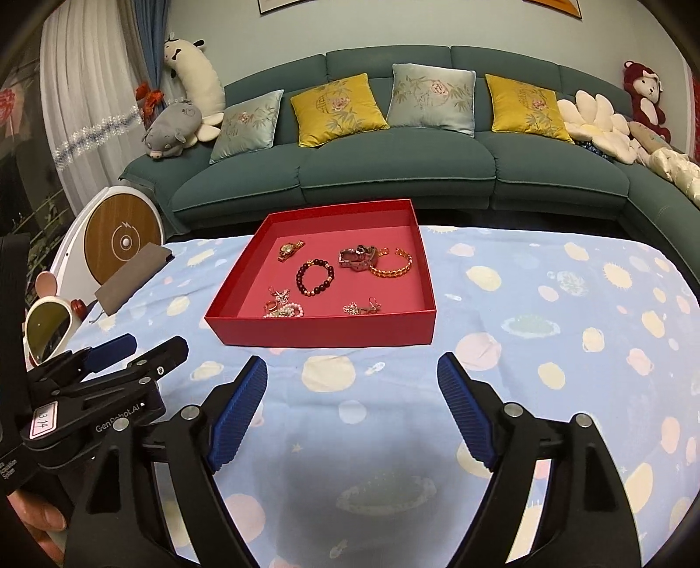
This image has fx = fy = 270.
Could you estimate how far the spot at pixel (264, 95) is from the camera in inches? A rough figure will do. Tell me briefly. In this image, the depth of the spot at pixel (264, 95) is roughly 46 inches.
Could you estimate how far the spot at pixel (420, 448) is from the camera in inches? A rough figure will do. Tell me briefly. In this image, the depth of the spot at pixel (420, 448) is roughly 7 inches.
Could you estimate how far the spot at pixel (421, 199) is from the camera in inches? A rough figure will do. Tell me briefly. In this image, the depth of the spot at pixel (421, 199) is roughly 35 inches.
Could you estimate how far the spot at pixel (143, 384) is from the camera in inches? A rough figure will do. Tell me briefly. In this image, the depth of the spot at pixel (143, 384) is roughly 4 inches.
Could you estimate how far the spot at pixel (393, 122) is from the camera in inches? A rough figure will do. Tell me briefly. In this image, the depth of the spot at pixel (393, 122) is roughly 43 inches.
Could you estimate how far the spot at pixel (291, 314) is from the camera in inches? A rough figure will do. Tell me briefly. In this image, the depth of the spot at pixel (291, 314) is roughly 12 inches.
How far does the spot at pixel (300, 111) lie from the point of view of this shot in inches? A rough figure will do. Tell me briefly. The estimated depth of the spot at pixel (300, 111) from the camera is 44 inches.
